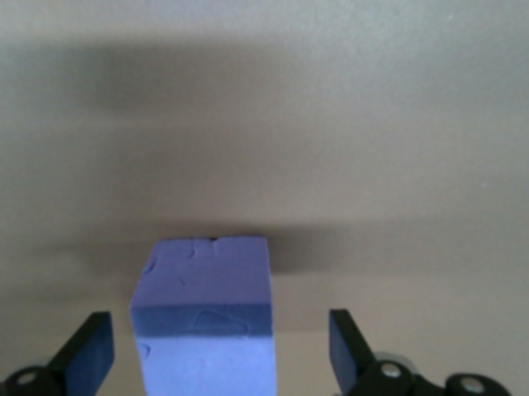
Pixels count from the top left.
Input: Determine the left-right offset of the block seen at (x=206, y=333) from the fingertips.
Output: My estimate is 0.4 cm left.
